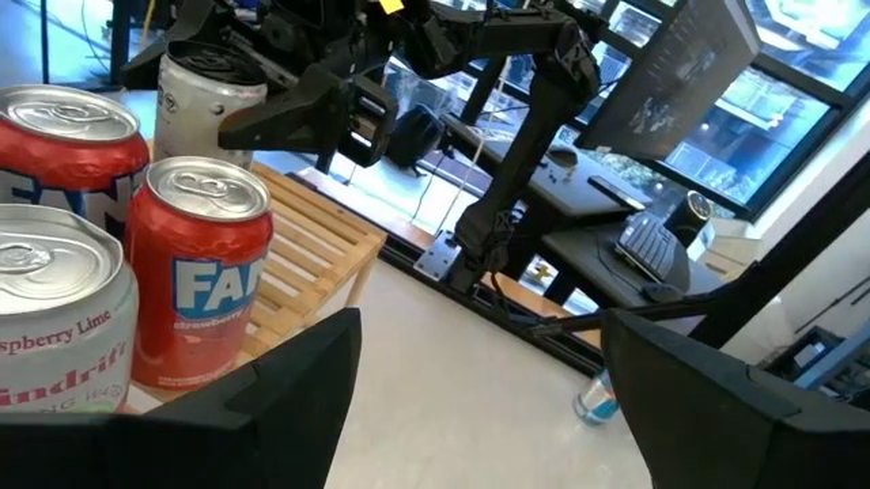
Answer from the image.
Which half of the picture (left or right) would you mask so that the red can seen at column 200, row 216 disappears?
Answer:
Left
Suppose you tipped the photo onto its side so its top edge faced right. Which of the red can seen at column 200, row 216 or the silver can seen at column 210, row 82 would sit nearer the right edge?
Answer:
The silver can
